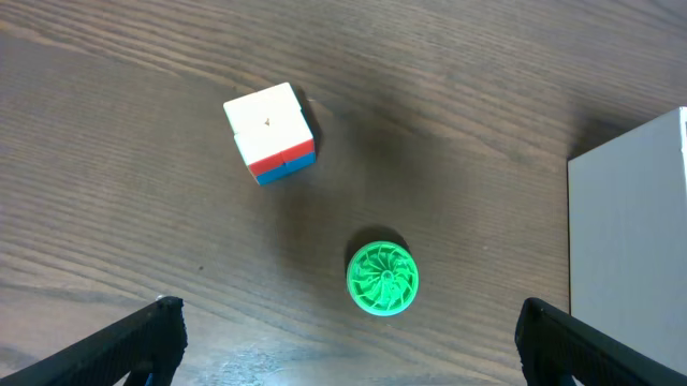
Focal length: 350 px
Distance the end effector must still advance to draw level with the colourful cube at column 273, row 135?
6.3 in.

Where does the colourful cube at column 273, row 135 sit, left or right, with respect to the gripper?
Left.

